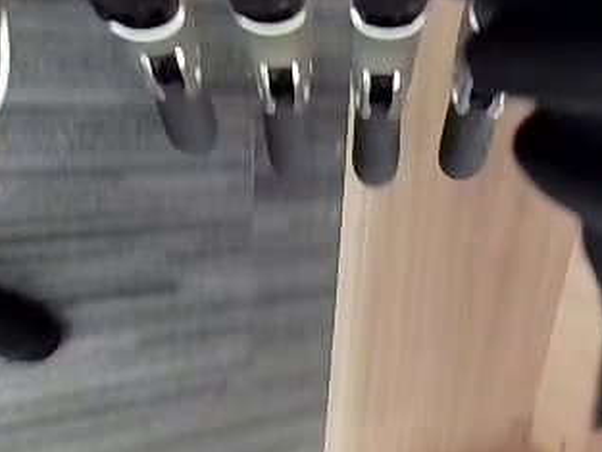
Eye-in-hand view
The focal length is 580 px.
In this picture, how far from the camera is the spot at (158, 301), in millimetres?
Its depth is about 670 mm.
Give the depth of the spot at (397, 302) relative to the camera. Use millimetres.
Estimated at 730 mm.
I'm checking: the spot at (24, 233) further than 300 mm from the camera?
Yes.
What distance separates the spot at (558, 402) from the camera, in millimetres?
Somewhere near 837 mm.
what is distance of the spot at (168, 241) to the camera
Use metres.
Roughly 0.658 m.
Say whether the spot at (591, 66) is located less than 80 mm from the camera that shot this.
Yes.
